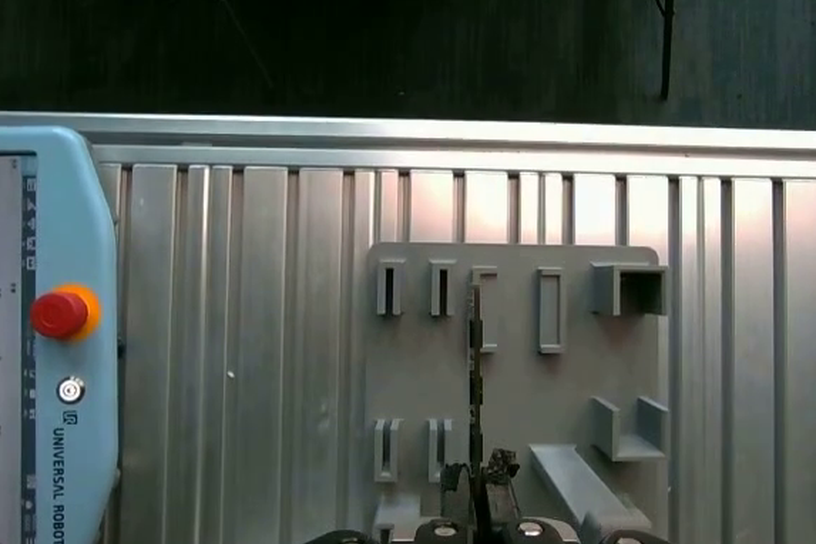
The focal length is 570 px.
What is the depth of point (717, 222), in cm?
41.6
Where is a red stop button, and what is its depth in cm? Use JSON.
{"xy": [59, 315], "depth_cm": 34.2}
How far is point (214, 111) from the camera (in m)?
1.218
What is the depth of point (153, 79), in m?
1.216
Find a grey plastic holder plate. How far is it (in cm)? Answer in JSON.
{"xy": [558, 351], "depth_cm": 38.8}
